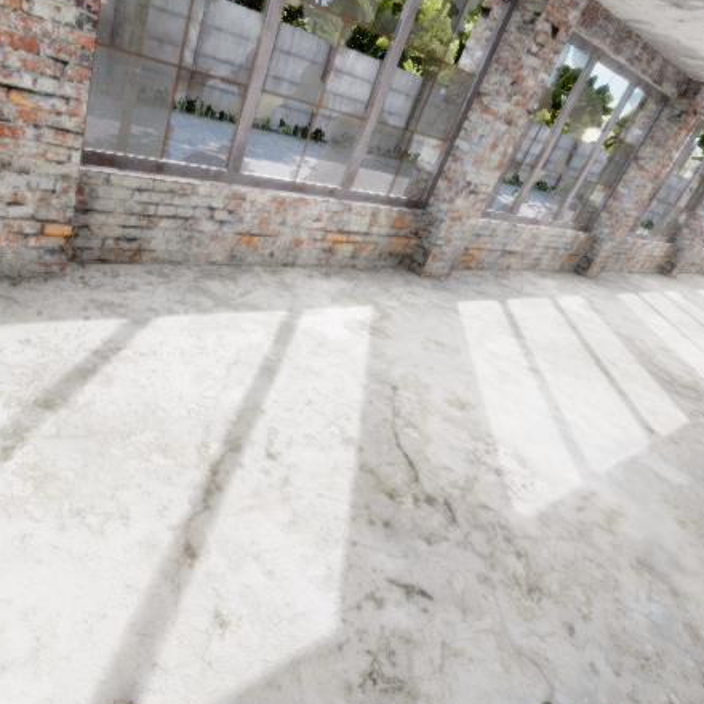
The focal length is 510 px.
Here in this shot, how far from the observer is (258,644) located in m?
1.85

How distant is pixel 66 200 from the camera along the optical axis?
2994mm

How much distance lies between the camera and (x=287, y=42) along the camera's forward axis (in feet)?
61.1

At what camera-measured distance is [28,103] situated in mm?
2556

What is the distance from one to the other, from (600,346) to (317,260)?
3.45 meters

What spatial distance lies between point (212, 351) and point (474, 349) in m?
2.54

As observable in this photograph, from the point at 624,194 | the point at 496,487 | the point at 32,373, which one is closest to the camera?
the point at 32,373

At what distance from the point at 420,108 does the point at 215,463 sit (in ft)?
84.4

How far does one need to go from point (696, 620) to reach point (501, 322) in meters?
3.27

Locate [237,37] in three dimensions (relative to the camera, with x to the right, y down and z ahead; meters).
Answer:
(-4.10, -11.26, 17.14)

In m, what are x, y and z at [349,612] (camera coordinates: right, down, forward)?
(-0.02, 1.01, 2.10)

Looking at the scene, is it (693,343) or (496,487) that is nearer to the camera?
(496,487)

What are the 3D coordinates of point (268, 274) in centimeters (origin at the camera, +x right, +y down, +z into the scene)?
(-78, -71, 455)

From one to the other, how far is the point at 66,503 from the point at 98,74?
17.6 meters

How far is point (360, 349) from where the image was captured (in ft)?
13.1

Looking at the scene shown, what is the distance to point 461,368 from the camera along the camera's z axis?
4.35 meters

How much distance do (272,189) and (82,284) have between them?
184cm

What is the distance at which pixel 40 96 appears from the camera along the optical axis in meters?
2.58

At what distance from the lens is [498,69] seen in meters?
5.11

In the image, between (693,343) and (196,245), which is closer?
(196,245)

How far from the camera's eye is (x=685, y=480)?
4135mm

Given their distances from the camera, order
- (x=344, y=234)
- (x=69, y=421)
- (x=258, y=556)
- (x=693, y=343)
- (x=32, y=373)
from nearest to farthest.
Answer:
(x=258, y=556) < (x=69, y=421) < (x=32, y=373) < (x=344, y=234) < (x=693, y=343)
